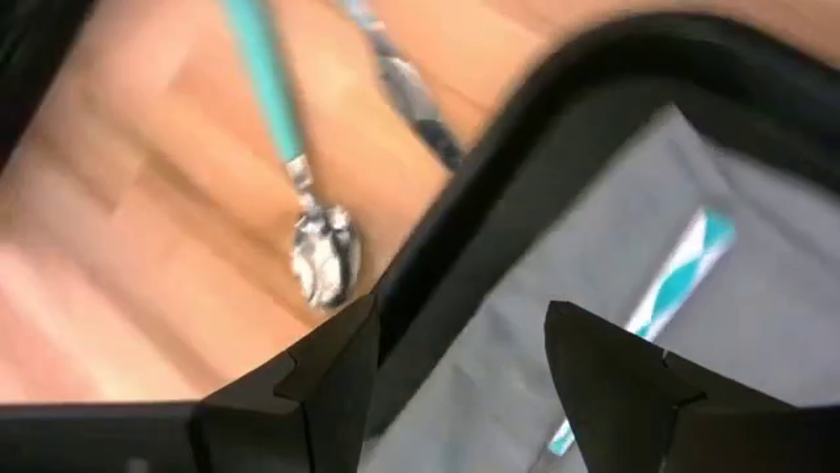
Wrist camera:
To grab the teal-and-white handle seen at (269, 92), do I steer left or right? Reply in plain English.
Horizontally, the teal-and-white handle seen at (269, 92) is offset from the gripper to the left.
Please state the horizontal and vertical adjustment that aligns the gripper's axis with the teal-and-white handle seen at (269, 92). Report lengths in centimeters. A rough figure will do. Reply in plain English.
The in-plane displacement from the gripper axis to the teal-and-white handle seen at (269, 92) amounts to 11 cm left and 5 cm up.
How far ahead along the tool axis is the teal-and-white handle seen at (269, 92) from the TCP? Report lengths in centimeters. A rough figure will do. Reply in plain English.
In the gripper's forward direction, the gap from the tips to the teal-and-white handle seen at (269, 92) measures 20 cm.
